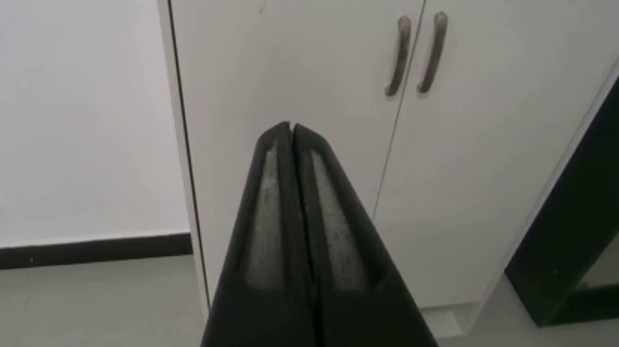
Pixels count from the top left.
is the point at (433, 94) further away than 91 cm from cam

no

